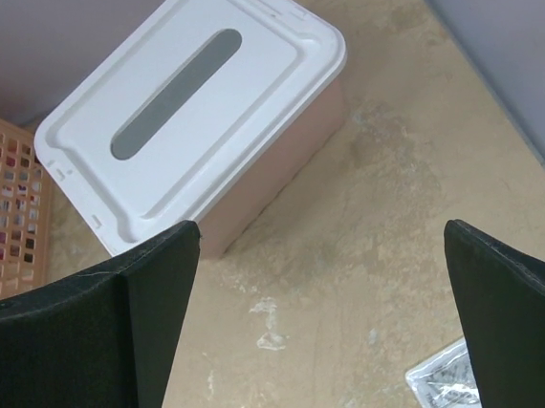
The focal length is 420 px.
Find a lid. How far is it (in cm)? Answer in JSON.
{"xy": [181, 109], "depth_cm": 39.4}
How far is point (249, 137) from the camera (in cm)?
36.9
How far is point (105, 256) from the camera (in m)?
0.541
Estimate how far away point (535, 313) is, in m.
0.085
